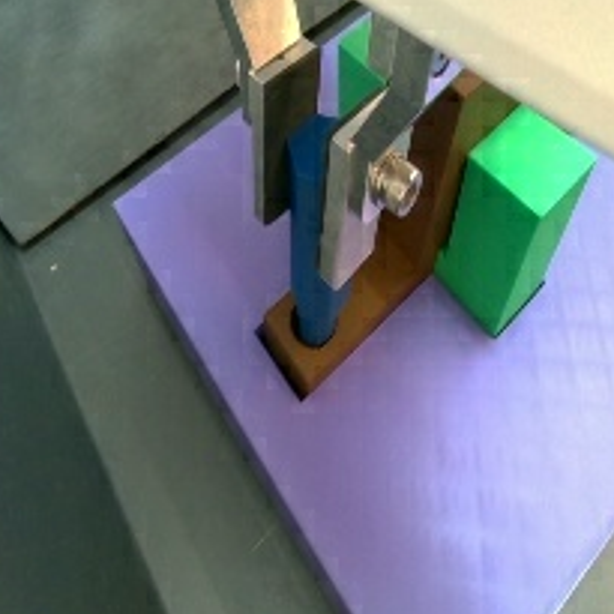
From where the camera stands, is point (528, 196) or point (163, 363) closer? Tell me briefly.

Between point (163, 363) and point (528, 196), the nearer to the camera turns out to be point (528, 196).

what depth is point (88, 106) at
Tell me briefly.

Point (88, 106) lies at roughly 30.9 cm from the camera.

In this photo, does point (498, 372) lie less than 10 cm from the point the shot was taken from? Return a boolean.

false

What distance separates point (169, 360) from the camera? Tell me briefly.

The estimated depth of point (169, 360) from the camera is 26.1 cm.

What is the distance between point (121, 211) and point (163, 363), measured point to point? Tell me briefly.

From point (121, 211) to point (163, 363) it is 6.7 cm.

